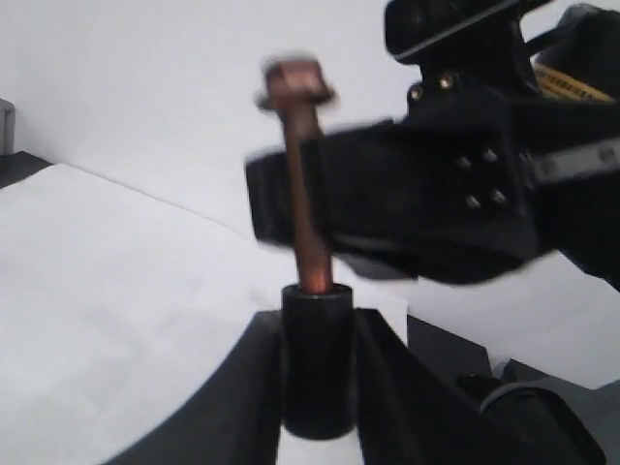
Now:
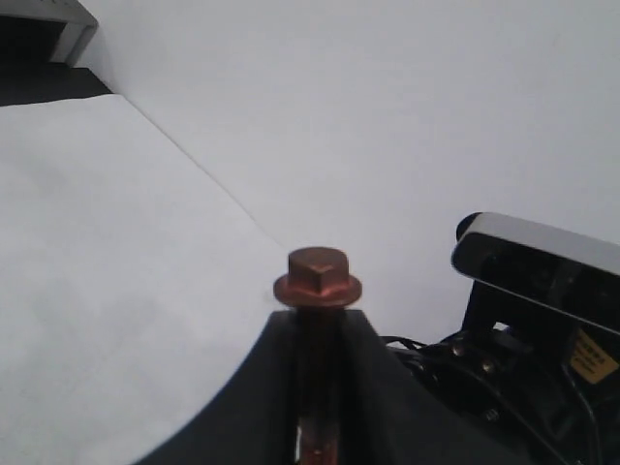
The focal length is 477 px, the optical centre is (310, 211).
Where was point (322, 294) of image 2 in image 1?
moved
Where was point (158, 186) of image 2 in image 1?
[118, 233]
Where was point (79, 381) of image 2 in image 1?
[65, 444]
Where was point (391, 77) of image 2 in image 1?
[291, 36]
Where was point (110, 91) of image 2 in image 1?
[51, 163]
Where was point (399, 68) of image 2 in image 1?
[294, 24]
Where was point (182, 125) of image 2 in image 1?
[127, 167]
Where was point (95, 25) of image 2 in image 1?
[12, 109]
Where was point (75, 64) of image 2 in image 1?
[12, 152]
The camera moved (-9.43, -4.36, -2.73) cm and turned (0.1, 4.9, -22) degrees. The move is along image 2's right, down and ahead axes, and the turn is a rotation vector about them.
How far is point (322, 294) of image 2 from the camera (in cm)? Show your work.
Match in image 1: it moved, so can't triangulate
Depth ≈ 10.5 cm
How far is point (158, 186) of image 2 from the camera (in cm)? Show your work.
Match in image 1: (118, 233)
Lens distortion: small
Without the rotation = (118, 233) rotated by (-0.1, -4.9, 22) degrees = (76, 150)
Shift in x = 76 − 158 = -82 px
Pixels from centre = 76 − 310 = -234 px
Depth = (focal length × move right − pixels from centre × move ahead) / shift = (477 × (-9.43) − (-234) × (-2.73)) / (-82) = (-4498.11 − 638.82) / (-82) = -5136.93 / (-82) = 62.6 cm
